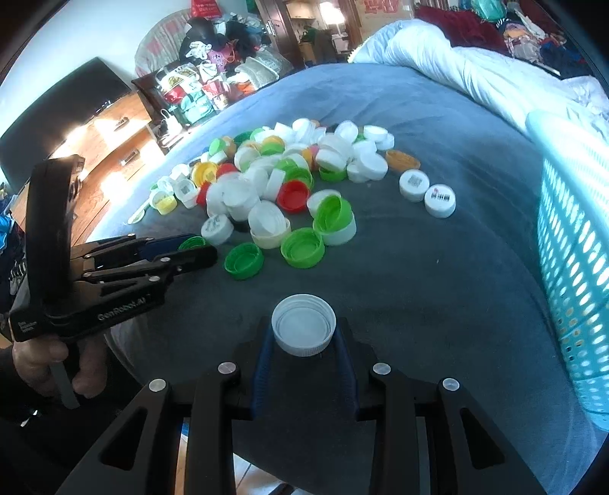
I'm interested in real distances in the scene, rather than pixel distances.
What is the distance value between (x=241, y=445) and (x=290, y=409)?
44 millimetres

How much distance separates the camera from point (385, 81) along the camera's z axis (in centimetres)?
53.1

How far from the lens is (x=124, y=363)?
0.581ft

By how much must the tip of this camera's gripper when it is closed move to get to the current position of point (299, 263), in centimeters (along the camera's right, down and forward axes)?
(-0.1, -3.7, 3.4)

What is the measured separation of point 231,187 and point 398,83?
0.665 meters

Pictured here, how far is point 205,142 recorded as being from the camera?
0.465 meters

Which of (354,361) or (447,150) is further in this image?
(447,150)

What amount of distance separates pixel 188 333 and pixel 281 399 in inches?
3.53

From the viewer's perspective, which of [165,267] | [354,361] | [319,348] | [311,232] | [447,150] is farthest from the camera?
[447,150]

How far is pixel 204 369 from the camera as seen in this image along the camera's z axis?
14.4 centimetres

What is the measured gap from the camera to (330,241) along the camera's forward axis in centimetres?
17.0

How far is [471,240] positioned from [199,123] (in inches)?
57.87

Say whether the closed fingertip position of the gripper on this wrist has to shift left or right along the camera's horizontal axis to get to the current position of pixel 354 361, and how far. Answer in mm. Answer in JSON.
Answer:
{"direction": "right", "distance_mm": 20}

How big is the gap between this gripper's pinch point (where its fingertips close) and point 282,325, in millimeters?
19

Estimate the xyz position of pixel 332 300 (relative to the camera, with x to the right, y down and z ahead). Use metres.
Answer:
(0.021, 0.024, 0.153)

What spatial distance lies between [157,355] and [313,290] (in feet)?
0.464

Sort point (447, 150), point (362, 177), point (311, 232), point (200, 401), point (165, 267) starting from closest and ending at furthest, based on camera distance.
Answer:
point (200, 401)
point (165, 267)
point (311, 232)
point (362, 177)
point (447, 150)

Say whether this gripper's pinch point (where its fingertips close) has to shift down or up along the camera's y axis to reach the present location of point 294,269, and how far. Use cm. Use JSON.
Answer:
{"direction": "up", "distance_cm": 3.2}

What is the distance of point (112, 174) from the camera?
790 millimetres

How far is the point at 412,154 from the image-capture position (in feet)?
0.805

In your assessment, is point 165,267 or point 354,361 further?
point 165,267

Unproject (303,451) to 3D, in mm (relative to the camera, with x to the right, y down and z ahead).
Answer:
(2, 109, 105)

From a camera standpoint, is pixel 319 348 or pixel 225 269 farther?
pixel 225 269

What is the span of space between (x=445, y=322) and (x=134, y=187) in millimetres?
626

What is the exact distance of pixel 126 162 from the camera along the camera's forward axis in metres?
0.835

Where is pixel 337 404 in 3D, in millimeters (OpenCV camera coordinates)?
(21, 81, 117)

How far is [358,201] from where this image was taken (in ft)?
0.672
